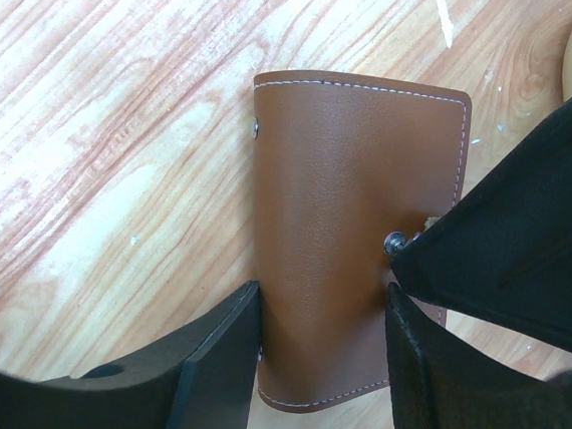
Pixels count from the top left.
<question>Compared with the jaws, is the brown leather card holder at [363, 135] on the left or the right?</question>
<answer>right</answer>
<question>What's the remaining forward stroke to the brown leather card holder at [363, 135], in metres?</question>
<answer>0.026 m</answer>
